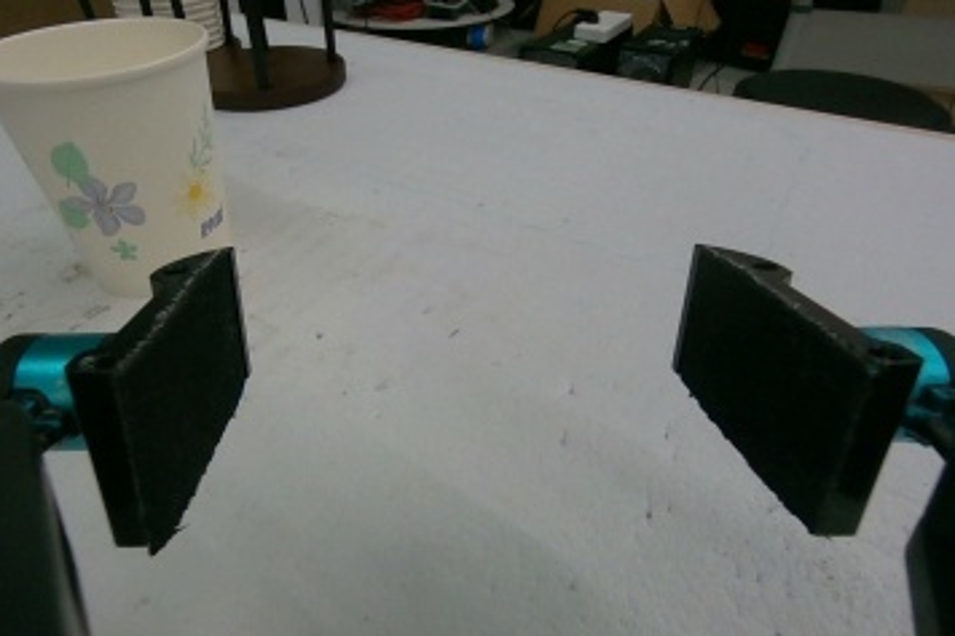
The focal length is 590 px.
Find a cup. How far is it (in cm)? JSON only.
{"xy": [114, 143], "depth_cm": 17.2}
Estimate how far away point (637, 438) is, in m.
0.158
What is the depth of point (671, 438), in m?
0.157
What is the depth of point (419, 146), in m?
0.310
